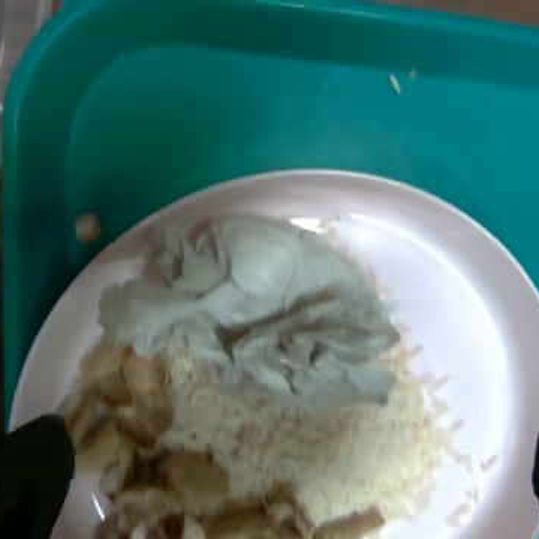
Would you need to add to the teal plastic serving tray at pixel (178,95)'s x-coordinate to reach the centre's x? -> Yes.
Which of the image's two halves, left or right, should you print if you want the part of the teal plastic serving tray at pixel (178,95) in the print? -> Left.
